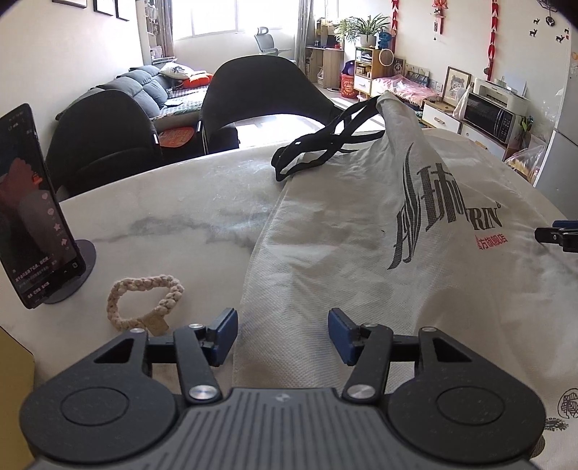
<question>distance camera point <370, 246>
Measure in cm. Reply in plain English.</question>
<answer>About 19.9 cm from the camera.</answer>
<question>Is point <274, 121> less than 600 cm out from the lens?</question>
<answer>Yes.</answer>
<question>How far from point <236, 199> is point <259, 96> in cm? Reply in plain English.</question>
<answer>My estimate is 80.6 cm.</answer>
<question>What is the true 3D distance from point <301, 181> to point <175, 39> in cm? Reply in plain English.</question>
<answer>Around 487.6 cm, point to point.</answer>
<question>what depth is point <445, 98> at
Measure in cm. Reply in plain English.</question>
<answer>Roughly 199.5 cm from the viewpoint.</answer>
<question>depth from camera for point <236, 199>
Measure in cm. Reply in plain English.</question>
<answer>27.9 cm, roughly.</answer>
